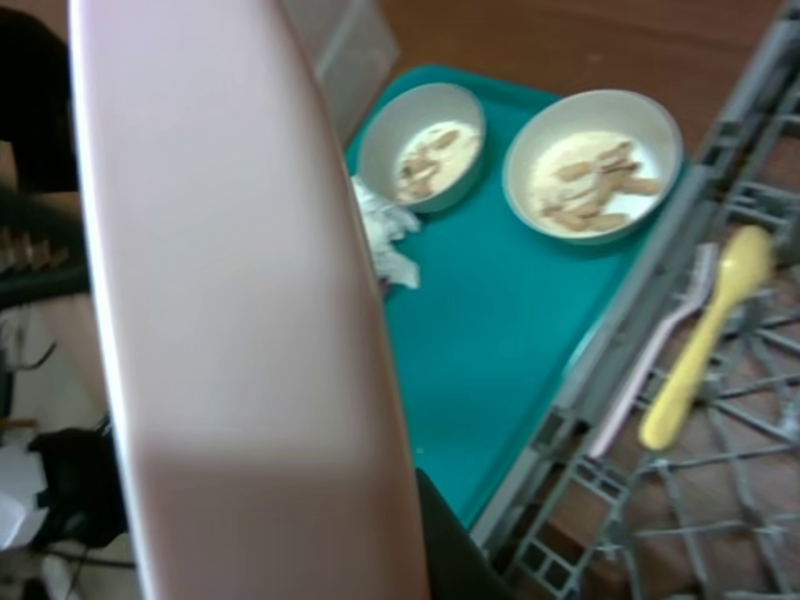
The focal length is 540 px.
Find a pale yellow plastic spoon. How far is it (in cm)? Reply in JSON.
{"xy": [747, 264], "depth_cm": 33.4}
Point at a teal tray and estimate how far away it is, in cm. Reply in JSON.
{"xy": [505, 307], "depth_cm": 44.2}
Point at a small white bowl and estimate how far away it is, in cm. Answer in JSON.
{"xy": [435, 102], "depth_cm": 50.1}
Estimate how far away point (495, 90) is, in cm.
49.8
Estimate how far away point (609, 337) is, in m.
0.306
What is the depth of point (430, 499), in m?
0.079
